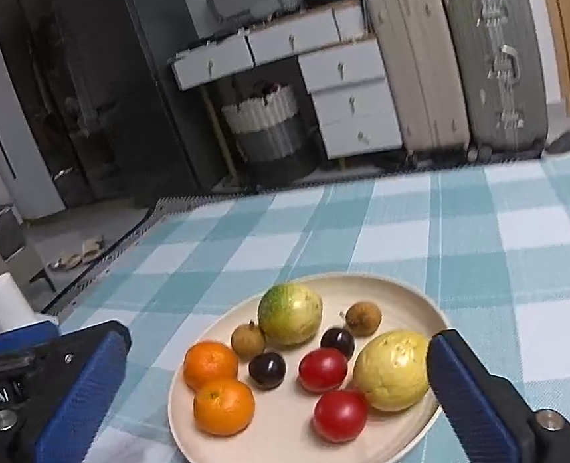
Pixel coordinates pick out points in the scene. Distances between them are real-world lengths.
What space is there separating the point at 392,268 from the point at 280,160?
1753 millimetres

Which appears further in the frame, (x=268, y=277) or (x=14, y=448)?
(x=268, y=277)

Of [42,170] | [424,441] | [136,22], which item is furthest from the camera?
[42,170]

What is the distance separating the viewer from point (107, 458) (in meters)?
0.26

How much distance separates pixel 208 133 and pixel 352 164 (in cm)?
90.4

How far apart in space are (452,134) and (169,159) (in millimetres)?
1582

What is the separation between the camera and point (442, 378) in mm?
101

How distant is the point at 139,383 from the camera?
33.6 centimetres

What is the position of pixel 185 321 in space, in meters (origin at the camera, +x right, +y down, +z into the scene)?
(-0.102, 0.092, 0.405)

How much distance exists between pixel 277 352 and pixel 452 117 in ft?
5.36

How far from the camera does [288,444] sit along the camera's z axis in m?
0.24

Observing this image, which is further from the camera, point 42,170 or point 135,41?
point 42,170

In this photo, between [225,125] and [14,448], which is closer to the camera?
[14,448]

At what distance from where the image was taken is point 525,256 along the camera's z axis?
327 millimetres

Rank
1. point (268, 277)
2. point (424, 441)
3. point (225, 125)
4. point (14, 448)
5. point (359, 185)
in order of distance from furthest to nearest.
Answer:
point (225, 125), point (359, 185), point (268, 277), point (424, 441), point (14, 448)

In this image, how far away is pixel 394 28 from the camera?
1517 mm

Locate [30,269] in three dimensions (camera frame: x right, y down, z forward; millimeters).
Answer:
(-1205, 183, 1659)

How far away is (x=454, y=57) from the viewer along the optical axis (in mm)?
1500

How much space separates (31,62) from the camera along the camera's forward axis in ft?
7.96

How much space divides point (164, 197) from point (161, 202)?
5.4 cm

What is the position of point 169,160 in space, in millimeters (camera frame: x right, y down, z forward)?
(-687, -424, 2347)

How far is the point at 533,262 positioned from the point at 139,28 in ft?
7.16

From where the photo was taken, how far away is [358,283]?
33.9 cm
